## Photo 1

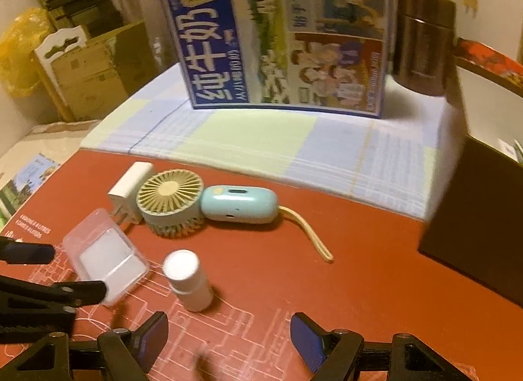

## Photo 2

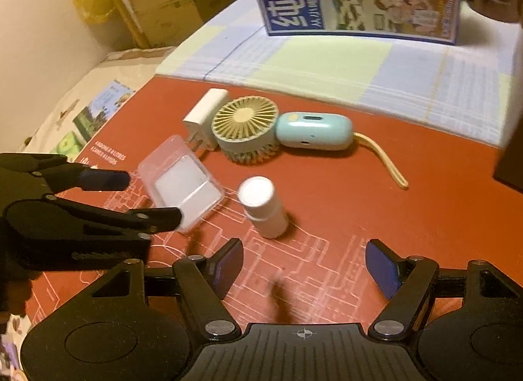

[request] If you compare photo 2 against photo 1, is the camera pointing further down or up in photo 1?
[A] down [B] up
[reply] [B]
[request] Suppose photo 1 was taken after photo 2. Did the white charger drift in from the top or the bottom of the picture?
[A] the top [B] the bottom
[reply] [A]
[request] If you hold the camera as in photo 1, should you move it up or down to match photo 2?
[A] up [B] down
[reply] [B]
